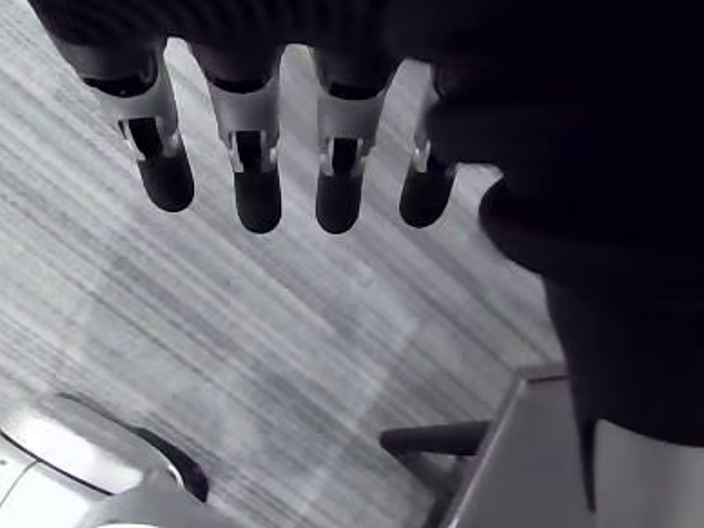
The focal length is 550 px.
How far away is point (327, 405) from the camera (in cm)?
69.0

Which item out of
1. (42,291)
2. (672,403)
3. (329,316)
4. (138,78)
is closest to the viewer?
(672,403)

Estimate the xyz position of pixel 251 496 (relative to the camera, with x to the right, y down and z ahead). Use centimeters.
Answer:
(-12.0, 27.5, 63.0)

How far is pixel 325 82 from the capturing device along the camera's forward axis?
149 millimetres

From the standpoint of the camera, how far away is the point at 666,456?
62 millimetres

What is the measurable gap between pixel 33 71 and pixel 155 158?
565 mm

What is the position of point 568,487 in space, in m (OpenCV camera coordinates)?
(0.142, 0.146, 0.346)

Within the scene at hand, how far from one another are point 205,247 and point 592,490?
62.0 cm

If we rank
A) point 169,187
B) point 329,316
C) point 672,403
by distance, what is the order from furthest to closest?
point 329,316, point 169,187, point 672,403

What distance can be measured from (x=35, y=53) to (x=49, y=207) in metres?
0.170

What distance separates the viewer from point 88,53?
108 millimetres

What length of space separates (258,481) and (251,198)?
534 millimetres

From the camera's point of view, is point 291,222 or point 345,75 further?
point 291,222

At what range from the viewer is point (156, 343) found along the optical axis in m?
0.619

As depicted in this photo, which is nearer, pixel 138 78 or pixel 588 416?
pixel 588 416

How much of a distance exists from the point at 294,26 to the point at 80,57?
0.056 m

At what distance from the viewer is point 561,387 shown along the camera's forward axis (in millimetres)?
422

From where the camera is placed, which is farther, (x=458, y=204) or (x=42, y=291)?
(x=458, y=204)

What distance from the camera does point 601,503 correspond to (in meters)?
0.077

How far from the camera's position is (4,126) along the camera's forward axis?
59.4 cm

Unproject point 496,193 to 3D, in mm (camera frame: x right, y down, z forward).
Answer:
(17, -8, 66)

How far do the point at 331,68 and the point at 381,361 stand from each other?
62.2 centimetres

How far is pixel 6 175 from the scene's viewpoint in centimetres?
58.6
